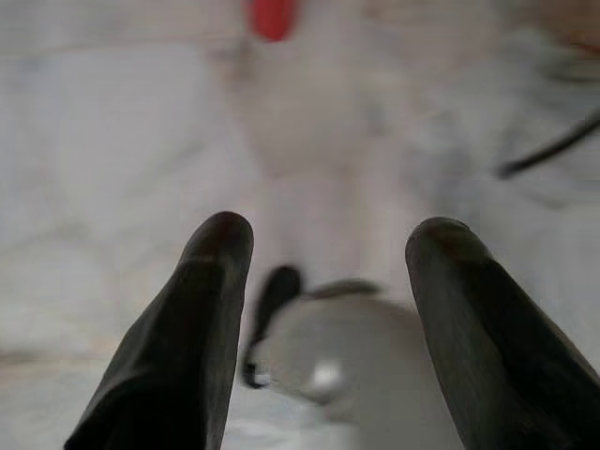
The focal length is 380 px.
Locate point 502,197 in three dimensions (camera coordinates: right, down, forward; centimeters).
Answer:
(39.6, -5.4, 74.1)

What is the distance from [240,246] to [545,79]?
90.1 centimetres

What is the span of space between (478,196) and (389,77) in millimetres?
284

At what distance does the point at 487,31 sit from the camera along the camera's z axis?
2.465 feet

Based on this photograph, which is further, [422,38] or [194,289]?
[422,38]

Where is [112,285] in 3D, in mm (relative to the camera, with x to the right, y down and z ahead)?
(-293, 94, 593)

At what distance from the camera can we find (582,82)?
2.541 ft

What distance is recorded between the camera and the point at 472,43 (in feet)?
2.447

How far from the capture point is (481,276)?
0.071 metres

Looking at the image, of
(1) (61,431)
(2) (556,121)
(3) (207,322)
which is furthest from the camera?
(2) (556,121)

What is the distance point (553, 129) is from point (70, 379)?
0.985m

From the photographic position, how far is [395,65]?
713 mm

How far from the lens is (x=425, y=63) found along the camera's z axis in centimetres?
72.7

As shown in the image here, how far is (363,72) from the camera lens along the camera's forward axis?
0.697 metres

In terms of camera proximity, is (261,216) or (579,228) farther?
(579,228)

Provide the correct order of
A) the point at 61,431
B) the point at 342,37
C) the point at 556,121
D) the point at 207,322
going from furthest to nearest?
the point at 556,121 → the point at 342,37 → the point at 61,431 → the point at 207,322

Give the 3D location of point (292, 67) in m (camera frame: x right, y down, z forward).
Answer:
(-0.015, -0.274, 0.663)

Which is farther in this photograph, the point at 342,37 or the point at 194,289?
the point at 342,37

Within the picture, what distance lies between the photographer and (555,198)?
75.7 centimetres

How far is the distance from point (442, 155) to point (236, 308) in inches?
28.06

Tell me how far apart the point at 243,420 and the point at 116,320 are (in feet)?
0.840

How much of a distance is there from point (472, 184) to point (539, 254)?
0.195 metres

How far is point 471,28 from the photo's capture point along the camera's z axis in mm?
746
